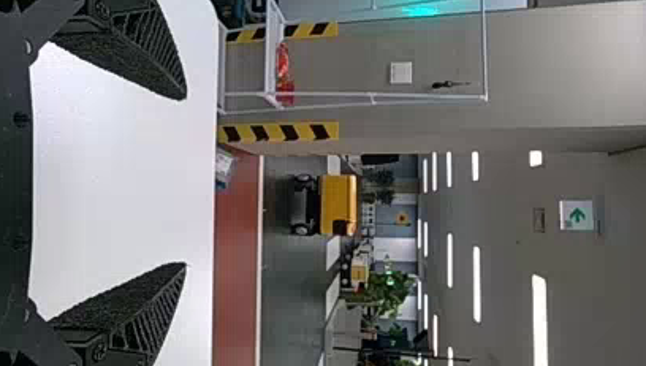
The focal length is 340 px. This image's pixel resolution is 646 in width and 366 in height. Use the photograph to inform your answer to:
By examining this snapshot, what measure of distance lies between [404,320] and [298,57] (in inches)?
386.42

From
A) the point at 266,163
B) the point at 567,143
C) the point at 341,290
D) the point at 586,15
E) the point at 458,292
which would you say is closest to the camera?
the point at 586,15

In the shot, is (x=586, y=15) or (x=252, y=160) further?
(x=252, y=160)

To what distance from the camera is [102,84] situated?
32.1 cm

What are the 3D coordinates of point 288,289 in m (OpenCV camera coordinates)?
(-0.403, 1.251, 4.046)

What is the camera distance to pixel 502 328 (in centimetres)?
471.8

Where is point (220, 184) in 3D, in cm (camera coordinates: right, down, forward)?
(-62.1, 0.9, 207.6)

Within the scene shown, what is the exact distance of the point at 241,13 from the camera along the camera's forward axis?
217.9cm

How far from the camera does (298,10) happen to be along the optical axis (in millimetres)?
2111

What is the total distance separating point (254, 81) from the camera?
2151 millimetres

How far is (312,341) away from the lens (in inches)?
207.07

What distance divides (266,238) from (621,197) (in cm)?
280.0

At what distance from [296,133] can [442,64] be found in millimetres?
934

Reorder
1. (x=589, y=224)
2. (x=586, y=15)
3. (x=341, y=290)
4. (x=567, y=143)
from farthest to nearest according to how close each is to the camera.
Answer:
(x=341, y=290) > (x=589, y=224) > (x=567, y=143) > (x=586, y=15)

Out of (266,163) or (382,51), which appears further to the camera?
(266,163)

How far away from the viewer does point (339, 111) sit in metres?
2.024

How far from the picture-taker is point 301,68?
208.9 cm

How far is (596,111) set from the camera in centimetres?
177.7

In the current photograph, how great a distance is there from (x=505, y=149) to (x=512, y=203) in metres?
2.245

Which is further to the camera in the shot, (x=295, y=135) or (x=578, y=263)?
(x=578, y=263)

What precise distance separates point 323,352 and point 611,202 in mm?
5220

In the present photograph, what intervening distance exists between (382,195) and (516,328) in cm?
660.0

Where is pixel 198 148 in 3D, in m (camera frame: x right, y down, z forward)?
(-0.178, -0.050, 0.487)
